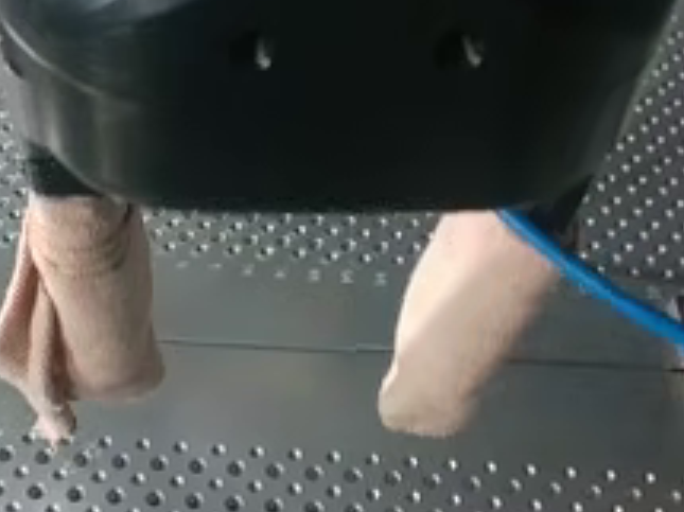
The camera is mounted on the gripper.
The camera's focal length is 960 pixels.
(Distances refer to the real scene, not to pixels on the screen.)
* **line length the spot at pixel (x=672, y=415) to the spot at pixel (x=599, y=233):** 0.132 meters
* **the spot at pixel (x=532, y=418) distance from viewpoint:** 0.529 meters
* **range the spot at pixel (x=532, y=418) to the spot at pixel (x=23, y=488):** 0.269 meters
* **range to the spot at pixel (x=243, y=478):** 0.484 meters
